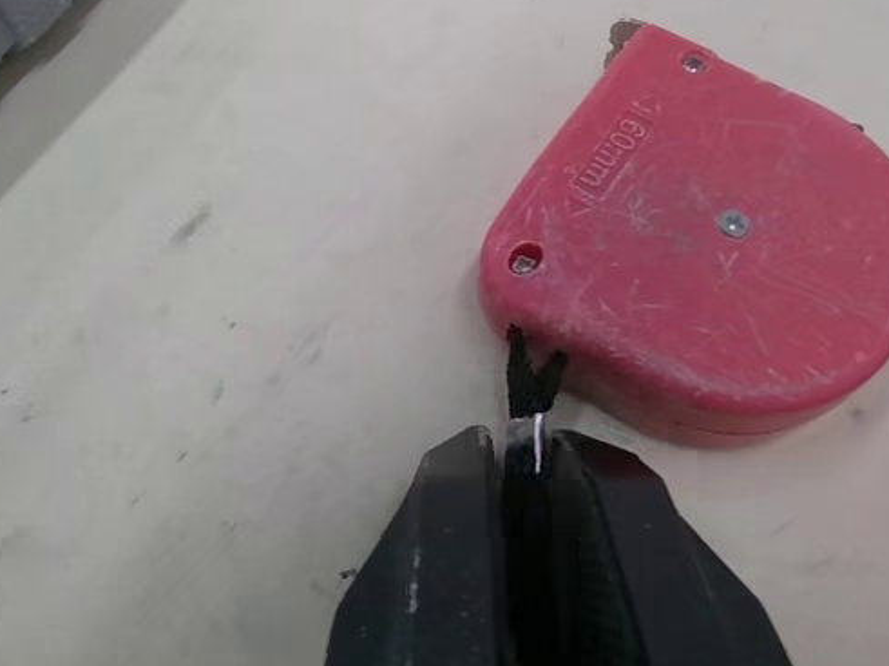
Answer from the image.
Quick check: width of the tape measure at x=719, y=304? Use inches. 2 inches
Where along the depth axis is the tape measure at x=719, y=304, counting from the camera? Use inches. 4 inches
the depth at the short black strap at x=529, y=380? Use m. 0.10 metres
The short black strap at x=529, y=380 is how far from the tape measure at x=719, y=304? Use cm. 3 centimetres
